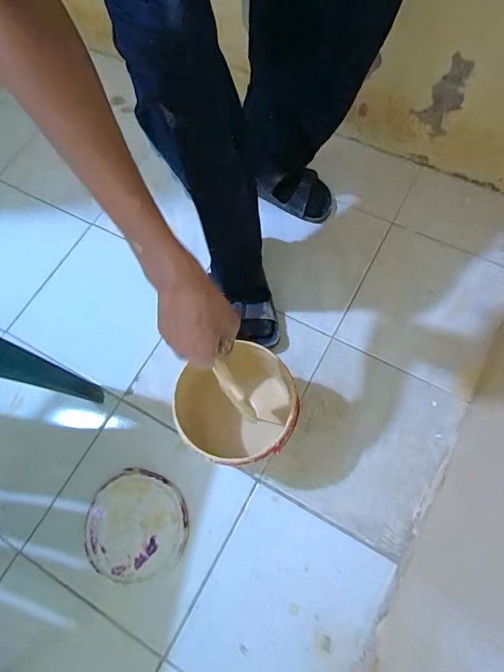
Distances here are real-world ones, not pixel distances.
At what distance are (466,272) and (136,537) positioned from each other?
775mm

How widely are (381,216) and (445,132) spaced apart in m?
0.203

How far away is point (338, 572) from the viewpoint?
663 millimetres

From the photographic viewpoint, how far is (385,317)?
0.797 metres

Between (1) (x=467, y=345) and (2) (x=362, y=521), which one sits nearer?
(2) (x=362, y=521)

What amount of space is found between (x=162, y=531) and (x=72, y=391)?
0.302m

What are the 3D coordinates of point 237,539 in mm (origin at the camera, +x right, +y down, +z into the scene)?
(-24, 341, 683)

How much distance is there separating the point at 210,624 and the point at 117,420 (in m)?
0.364

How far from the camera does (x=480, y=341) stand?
0.771 metres

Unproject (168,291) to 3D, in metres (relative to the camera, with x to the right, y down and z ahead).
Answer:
(-0.079, -0.042, 0.389)

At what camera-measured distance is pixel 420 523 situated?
2.160 feet

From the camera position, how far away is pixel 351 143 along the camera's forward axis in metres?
0.954

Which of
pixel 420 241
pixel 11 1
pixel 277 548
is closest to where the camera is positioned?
pixel 11 1

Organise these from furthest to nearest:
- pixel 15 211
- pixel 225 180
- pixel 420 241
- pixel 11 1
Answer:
pixel 15 211, pixel 420 241, pixel 225 180, pixel 11 1

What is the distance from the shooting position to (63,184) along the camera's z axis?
1.054 metres

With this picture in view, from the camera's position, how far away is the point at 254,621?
25.15 inches

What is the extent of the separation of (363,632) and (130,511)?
0.413 meters

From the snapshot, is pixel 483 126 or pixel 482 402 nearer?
pixel 482 402

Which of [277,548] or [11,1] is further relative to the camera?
[277,548]

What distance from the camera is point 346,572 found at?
0.660 m

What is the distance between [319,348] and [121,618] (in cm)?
56.2

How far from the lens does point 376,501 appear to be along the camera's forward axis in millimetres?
686

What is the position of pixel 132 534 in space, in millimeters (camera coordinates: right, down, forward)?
(-200, 331, 683)
